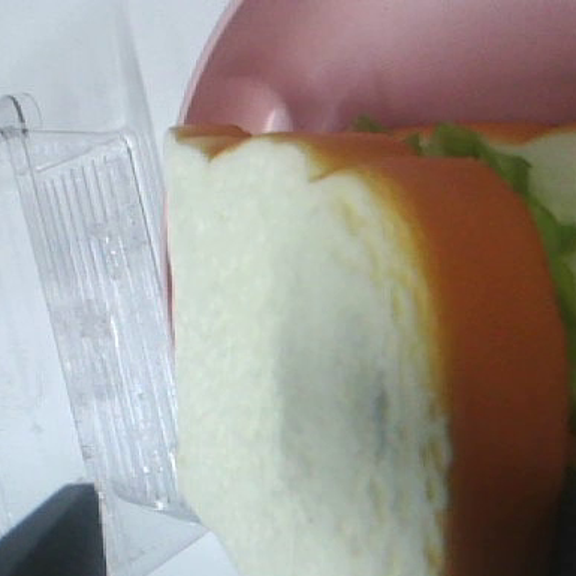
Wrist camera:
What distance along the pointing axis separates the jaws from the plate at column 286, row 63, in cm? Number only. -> 11.3
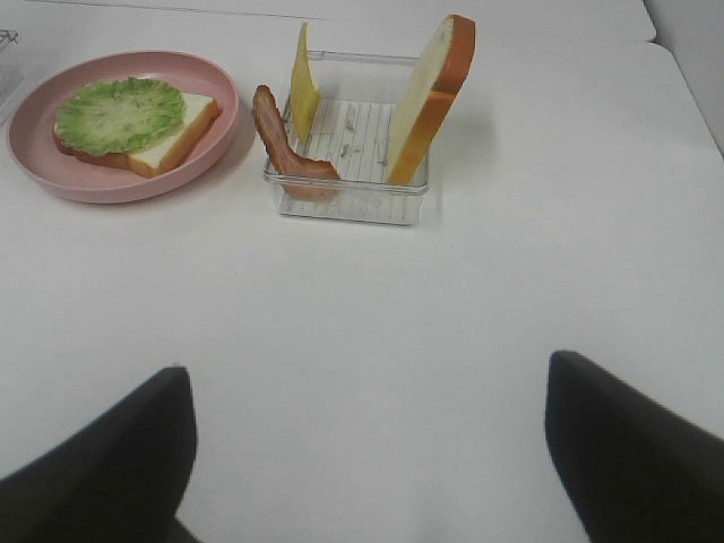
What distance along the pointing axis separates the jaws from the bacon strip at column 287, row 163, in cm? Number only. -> 35.2
